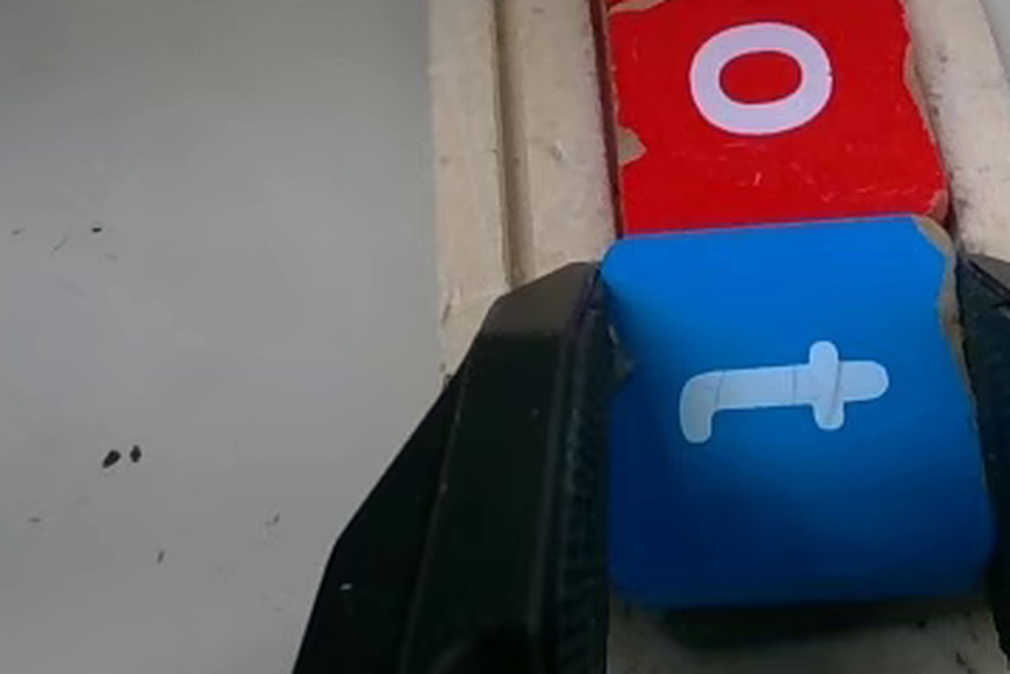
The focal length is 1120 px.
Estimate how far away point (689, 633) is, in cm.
9.6
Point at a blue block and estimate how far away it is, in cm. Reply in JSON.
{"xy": [813, 472], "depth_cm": 8.5}
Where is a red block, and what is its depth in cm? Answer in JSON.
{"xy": [763, 97], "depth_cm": 11.0}
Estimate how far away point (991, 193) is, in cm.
11.3
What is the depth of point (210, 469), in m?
0.109
